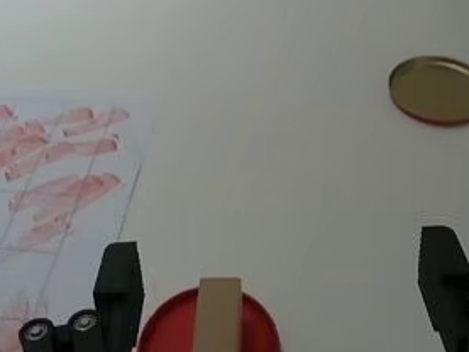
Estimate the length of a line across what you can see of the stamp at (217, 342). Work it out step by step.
Physical size ≈ 1.8 cm
Edges: (194, 341), (240, 343)
Size in the image = √((240 − 194)² + (343 − 341)²) = 46 px
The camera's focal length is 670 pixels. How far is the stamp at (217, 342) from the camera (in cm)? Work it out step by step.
Depth = focal length × physical size ÷ size in the image = 670 × 1.8 ÷ 46 = 26.2 cm
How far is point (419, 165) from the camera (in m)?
0.40
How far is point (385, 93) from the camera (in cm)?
44.2
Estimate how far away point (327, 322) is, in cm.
31.8
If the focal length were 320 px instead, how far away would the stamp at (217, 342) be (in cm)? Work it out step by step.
Depth = focal length × physical size ÷ size in the image = 320 × 1.8 ÷ 46 = 12.5 cm
